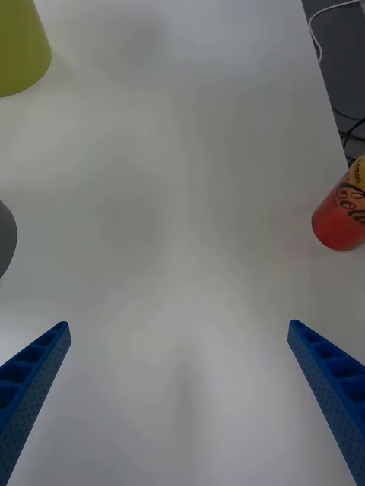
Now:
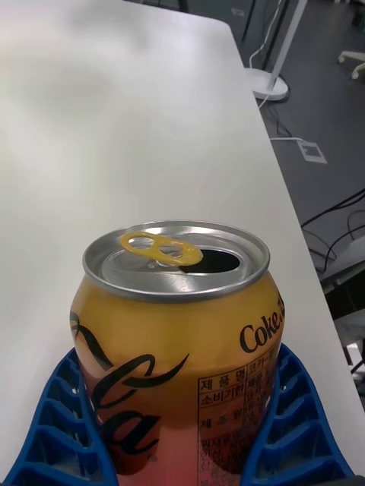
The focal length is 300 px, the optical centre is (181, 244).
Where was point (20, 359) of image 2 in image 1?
[164, 265]
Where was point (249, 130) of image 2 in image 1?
[300, 51]
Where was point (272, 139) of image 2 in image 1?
[330, 5]
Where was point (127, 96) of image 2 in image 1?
[181, 38]
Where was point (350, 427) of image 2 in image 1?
out of view
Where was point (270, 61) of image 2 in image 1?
out of view
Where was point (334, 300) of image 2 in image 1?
out of view
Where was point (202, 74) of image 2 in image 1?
out of view
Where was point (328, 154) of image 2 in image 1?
out of view
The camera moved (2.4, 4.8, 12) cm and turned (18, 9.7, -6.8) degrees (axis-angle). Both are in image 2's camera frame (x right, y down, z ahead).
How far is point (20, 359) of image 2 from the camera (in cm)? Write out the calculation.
Match in image 1: (164, 265)
Lens distortion: small
Corrected for the turn = (164, 265) rotated by (-18, -9.7, 6.8) degrees = (100, 361)
Disparity in x = 100 - 20 = 80 px
Pixels from centre = 100 - 181 = -81 px
Depth = (focal length * move right - pixels from centre * move ahead) / disparity = (300 * 2.4 - (-81) * 12) / 80 = (720 - (-972)) / 80 = 1692 / 80 = 21.1 cm
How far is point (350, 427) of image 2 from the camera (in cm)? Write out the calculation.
Match in image 1: out of view, so can't triangulate
Depth ~ 21.1 cm
